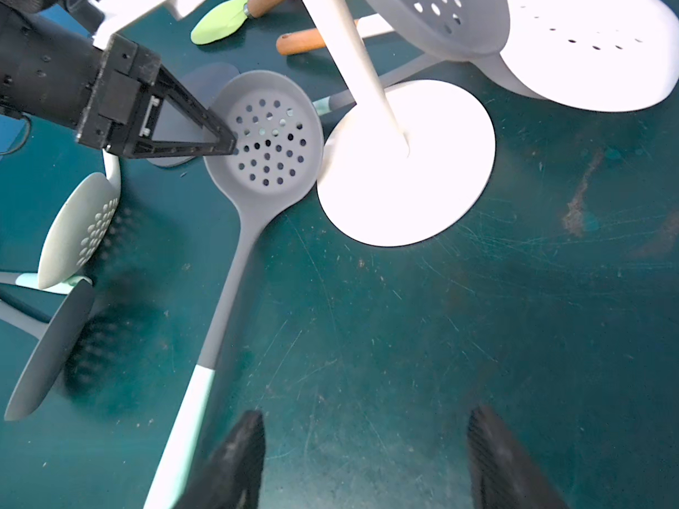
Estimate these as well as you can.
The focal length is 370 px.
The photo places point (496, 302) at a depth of 22.0 centimeters.
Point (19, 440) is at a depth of 34.0 centimeters.
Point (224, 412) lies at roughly 26.9 centimeters from the camera.
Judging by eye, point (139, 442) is 29.0 centimeters from the camera.
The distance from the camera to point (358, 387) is 23.6 centimeters.
